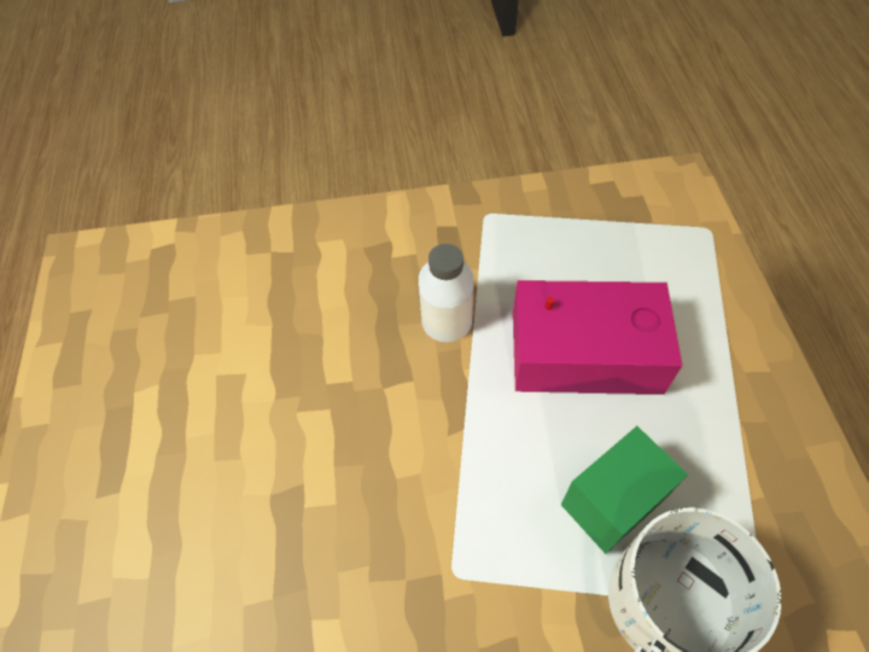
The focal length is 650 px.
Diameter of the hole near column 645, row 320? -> 2.6 cm
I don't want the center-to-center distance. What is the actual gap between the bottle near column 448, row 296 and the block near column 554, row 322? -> 4.0 cm
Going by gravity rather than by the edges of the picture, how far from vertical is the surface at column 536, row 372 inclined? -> 0 degrees
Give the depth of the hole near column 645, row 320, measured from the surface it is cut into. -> 0.4 cm
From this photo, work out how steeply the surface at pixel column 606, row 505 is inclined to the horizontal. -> 1 degree
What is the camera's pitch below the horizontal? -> 58 degrees
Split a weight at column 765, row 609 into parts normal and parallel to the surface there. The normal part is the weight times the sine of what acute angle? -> 0 degrees
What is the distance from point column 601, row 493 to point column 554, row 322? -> 15.4 cm
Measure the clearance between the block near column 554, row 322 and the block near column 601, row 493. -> 5.7 cm
